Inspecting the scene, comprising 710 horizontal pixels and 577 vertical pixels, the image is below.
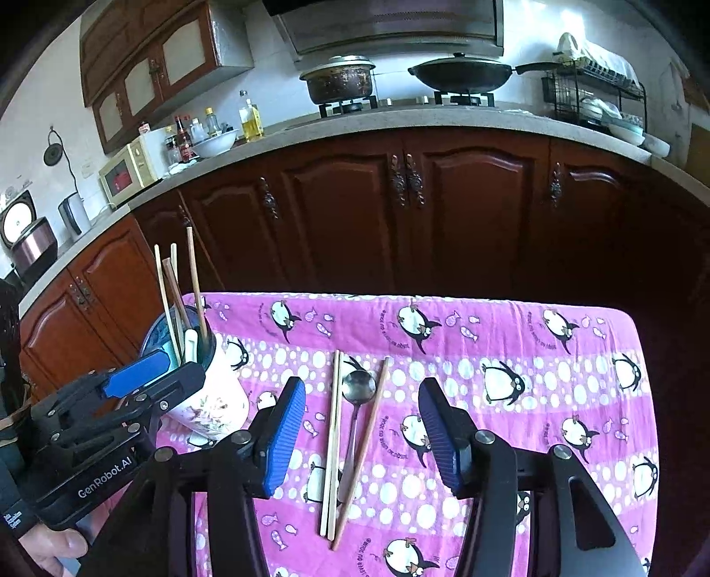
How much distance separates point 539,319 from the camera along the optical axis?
0.292m

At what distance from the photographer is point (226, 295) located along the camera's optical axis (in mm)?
450

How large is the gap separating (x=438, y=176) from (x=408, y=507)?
0.704m

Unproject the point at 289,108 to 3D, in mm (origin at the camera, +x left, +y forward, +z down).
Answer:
(321, 982, -967)

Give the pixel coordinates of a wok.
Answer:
[462, 73]

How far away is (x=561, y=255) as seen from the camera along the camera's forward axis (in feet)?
2.179

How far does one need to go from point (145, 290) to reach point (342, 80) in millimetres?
1211

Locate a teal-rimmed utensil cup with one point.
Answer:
(208, 391)

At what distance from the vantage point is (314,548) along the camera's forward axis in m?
0.194

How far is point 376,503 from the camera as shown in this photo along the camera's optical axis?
226mm

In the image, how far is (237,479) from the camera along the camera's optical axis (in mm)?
61

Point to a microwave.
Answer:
[128, 171]

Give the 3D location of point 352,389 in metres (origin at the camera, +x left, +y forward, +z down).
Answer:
(0.006, 0.329, 0.090)

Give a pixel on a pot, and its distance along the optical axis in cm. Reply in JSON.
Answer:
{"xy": [339, 82], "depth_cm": 61.0}

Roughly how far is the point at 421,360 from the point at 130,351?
128.9 cm

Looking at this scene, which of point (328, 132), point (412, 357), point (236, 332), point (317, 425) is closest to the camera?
point (317, 425)

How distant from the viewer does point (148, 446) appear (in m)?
0.080

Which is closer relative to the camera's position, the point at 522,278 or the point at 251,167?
the point at 251,167

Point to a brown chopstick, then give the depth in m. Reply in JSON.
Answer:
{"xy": [362, 448], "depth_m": 0.271}

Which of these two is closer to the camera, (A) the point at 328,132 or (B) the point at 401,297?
(B) the point at 401,297

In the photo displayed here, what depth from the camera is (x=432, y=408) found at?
10.2cm

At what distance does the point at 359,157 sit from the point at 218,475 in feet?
2.426

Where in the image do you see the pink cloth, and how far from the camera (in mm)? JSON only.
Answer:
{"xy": [533, 355], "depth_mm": 283}
